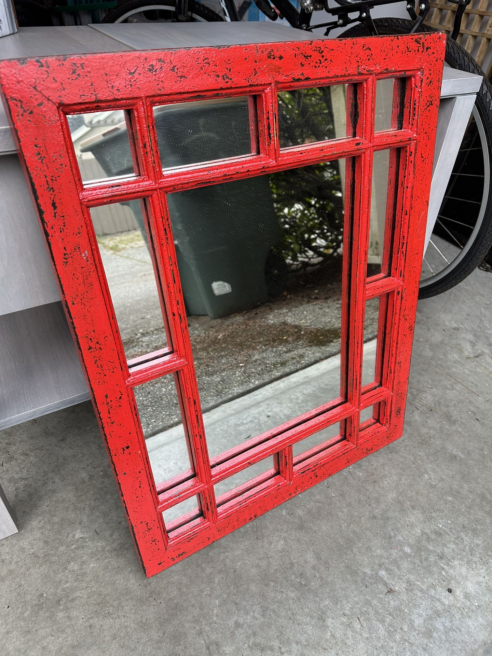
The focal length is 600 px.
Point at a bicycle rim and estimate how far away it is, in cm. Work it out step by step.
Location: (152, 15)
Opposite edges: (114, 20), (204, 18)
Apparent span = sqrt((204 - 114)**2 + (20 - 18)**2) = 90 px
Physical span ~ 40.7 cm
Depth = focal length * physical span / apparent span = 600 * 40.7 / 90 = 271.3 cm
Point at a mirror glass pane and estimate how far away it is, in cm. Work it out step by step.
Location: (130, 276)
Opposite edges: (114, 204), (147, 352)
Apparent span = sqrt((147 - 114)**2 + (352 - 204)**2) = 152 px
Physical span ~ 32.8 cm
Depth = focal length * physical span / apparent span = 600 * 32.8 / 152 = 129.5 cm
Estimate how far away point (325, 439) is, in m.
1.681
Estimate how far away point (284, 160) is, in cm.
124.1
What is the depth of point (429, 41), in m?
1.313
